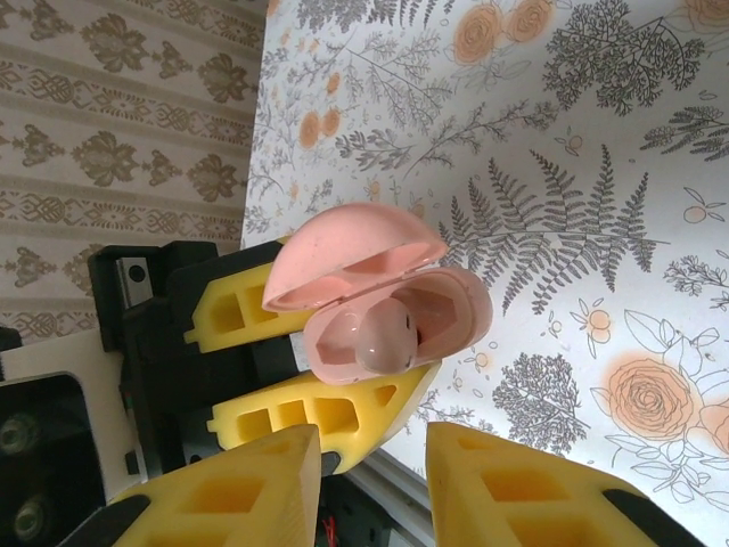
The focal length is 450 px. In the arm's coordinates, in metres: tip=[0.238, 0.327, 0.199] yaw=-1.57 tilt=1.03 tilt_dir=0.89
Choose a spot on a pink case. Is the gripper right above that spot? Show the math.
Pink case: pixel (453, 305)
Going straight down, the gripper lands at: (683, 377)
Gap right in the picture: about 0.009 m, after correcting for the viewing angle (in raw pixels, the point is left of the landing spot)
Gap up in the picture: about 0.028 m
Picture right, in the arm's axes = (cos(yaw), sin(yaw)) = (cos(-1.57), sin(-1.57)) = (0.001, -1.000)
Picture up, in the arm's axes = (-sin(yaw), cos(yaw)) = (1.000, 0.001)
Move = gap right * picture right + gap up * picture up = 0.009 * (0.001, -1.000) + 0.028 * (1.000, 0.001) = (0.028, -0.009) m
Goal = tip + move = (0.238, 0.327) + (0.028, -0.009) = (0.266, 0.318) m
Length of the move = sqrt(0.028^2 + (-0.009)^2) = 0.029 m
Lined up (within 0.02 m)? 0.029 >= 0.02, so no
